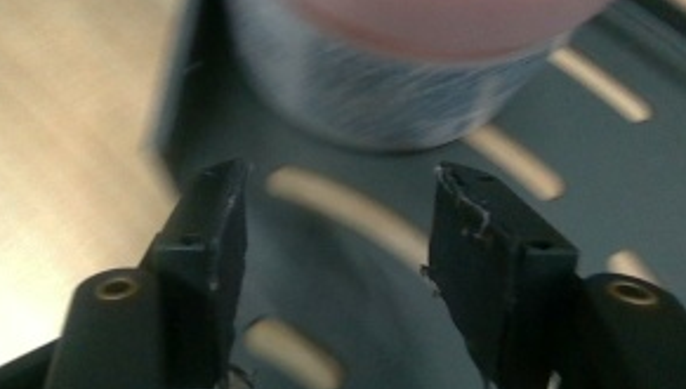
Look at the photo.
Q1. Could you figure out which of point (394,317) and the jar near (401,64) is farther away?
A1. point (394,317)

Q2. farther from camera: point (399,1) than point (246,383)?
A2. no

Q3. Point (220,199) is how far from the camera? Don't use digits.
A3. eight centimetres

Q4. 7 centimetres: is point (500,161) farther than that from the camera?
A4. yes

Q5. Is point (434,251) less than 20 centimetres from the camera?
A5. yes

Q6. how far apart point (394,317) and point (220,199)
Don't use digits.
A6. seven centimetres

